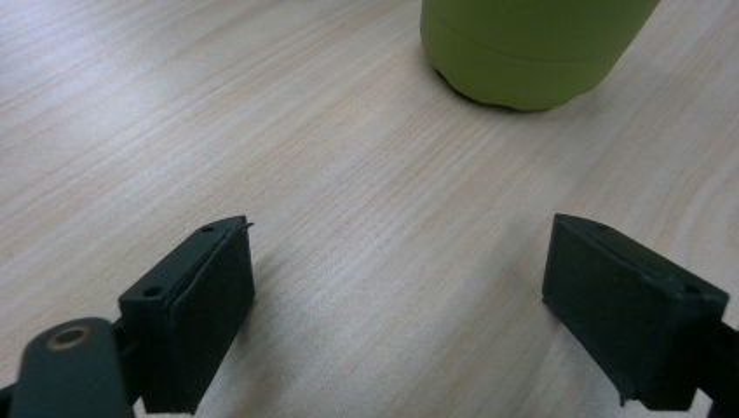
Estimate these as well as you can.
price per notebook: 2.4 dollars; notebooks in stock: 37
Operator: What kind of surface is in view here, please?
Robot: It is a smooth, light-coloured surface with a wood-grain pattern.
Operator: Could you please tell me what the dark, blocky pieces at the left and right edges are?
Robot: They appear to be the jaws of the gripper that the camera is mounted on.
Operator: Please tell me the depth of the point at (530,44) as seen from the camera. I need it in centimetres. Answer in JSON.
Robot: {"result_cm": 10.8}
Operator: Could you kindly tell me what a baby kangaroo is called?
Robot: A joey
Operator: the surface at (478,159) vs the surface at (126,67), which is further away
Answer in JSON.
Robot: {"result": "surface at (126,67)"}
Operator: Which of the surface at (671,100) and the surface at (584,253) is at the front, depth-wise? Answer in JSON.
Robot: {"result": "surface at (584,253)"}
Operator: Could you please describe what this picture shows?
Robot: Two dark gripper jaws are held open over a light wood-grain surface, with the lower part of a green, rounded object standing at the top of the view.
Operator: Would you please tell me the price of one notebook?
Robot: Each notebook costs 2.4 dollars.
